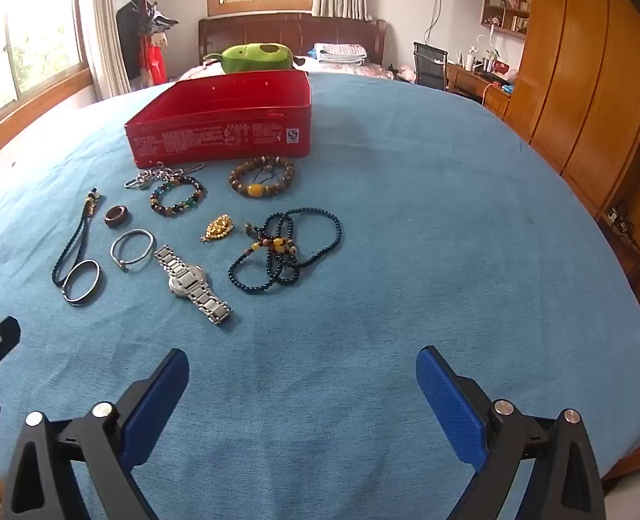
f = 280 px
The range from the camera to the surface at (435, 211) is 296 mm.
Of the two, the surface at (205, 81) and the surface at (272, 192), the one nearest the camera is the surface at (272, 192).
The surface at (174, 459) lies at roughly 124 mm from the camera.
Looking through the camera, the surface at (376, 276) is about 230 mm away.
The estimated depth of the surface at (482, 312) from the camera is 215 mm.
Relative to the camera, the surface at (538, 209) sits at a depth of 342 mm.
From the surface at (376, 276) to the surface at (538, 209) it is 334 mm.
